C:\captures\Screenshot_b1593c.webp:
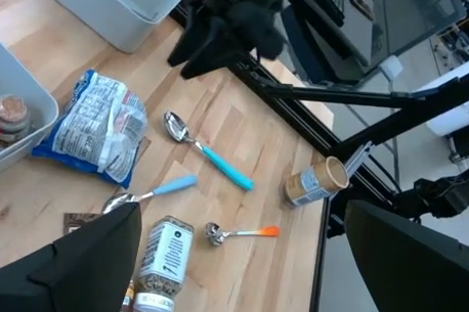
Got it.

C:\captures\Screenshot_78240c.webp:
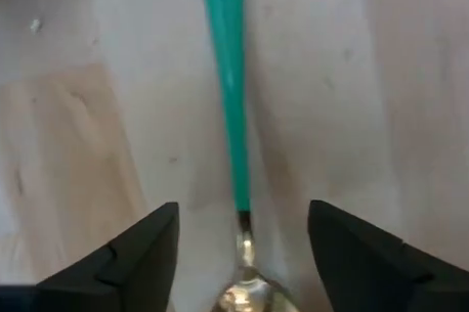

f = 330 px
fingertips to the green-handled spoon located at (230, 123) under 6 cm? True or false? True.
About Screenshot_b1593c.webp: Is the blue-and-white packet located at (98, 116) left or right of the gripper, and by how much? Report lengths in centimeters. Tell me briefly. Probably 15.1 cm left.
